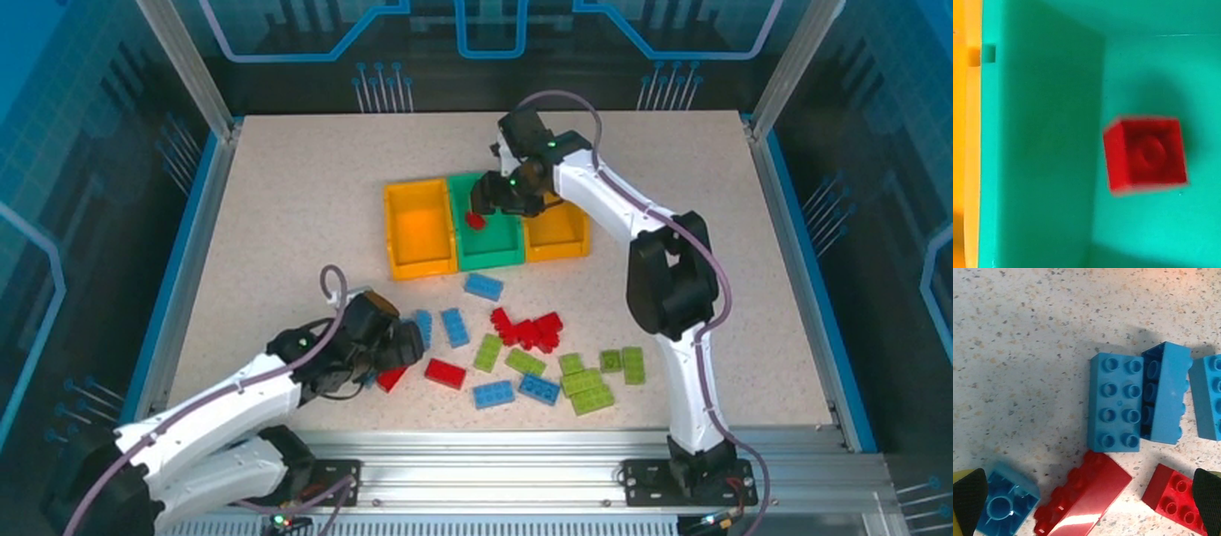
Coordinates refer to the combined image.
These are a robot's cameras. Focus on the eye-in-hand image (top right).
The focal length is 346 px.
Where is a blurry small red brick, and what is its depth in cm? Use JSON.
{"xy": [1145, 153], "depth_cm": 14.3}
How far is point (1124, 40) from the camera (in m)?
0.179
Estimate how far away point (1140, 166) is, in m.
0.142
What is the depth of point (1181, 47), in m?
0.169
